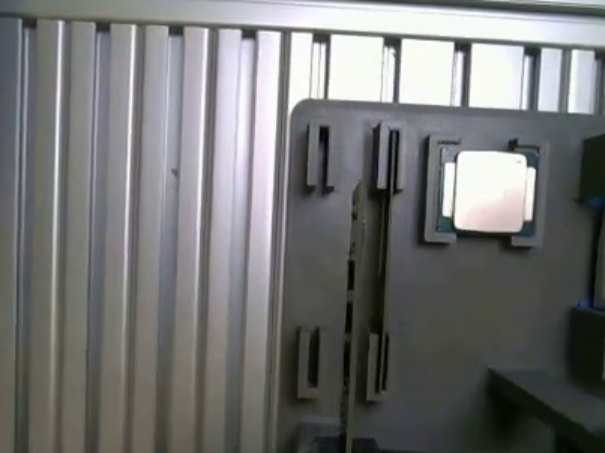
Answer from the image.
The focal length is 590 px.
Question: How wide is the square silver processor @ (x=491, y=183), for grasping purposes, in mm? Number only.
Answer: 49

